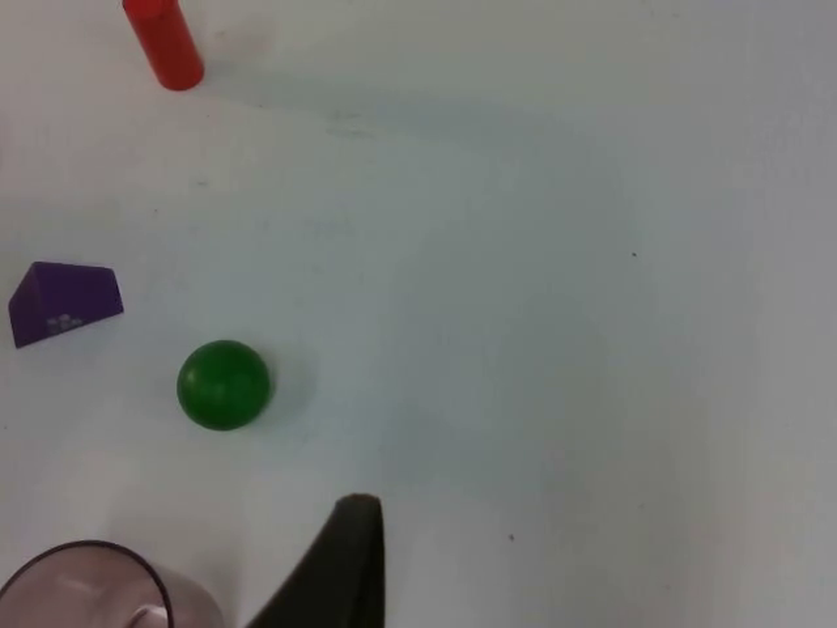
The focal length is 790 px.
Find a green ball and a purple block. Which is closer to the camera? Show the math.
Green ball: pixel (225, 378), depth ≈ 38.3 cm
Purple block: pixel (59, 297), depth ≈ 42.8 cm
Depths: 38.3 < 42.8
Closer: green ball
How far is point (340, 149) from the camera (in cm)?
48.1
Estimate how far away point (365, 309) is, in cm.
43.6
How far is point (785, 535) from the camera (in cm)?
38.3
